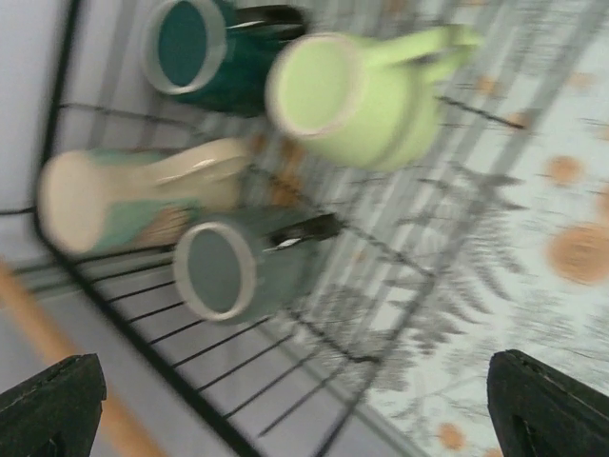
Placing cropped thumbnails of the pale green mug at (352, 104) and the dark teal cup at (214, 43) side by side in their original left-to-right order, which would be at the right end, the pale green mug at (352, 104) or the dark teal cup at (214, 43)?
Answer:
The pale green mug
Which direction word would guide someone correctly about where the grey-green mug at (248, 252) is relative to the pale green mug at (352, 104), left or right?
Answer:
Left
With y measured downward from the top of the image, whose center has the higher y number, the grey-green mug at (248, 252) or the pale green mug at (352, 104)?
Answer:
The grey-green mug
